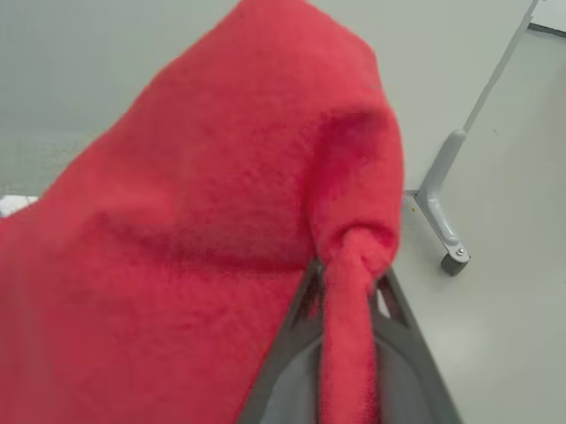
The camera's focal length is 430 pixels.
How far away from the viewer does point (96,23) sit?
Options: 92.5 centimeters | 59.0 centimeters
59.0 centimeters

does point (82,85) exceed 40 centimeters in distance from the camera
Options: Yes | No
Yes

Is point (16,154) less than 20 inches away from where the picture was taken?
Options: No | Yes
Yes

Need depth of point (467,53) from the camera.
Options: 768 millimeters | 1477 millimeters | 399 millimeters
768 millimeters

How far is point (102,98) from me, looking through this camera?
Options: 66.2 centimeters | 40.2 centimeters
66.2 centimeters

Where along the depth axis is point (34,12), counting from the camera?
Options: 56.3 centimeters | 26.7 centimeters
56.3 centimeters

